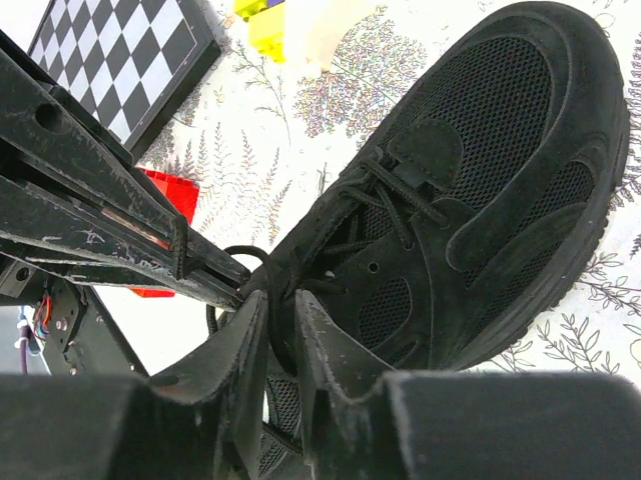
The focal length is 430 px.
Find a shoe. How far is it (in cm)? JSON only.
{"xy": [443, 244], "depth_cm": 16.2}
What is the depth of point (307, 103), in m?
0.30
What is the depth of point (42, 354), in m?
0.53
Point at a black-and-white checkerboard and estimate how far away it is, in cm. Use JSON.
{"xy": [127, 52], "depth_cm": 41.6}
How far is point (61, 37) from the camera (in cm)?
52.0
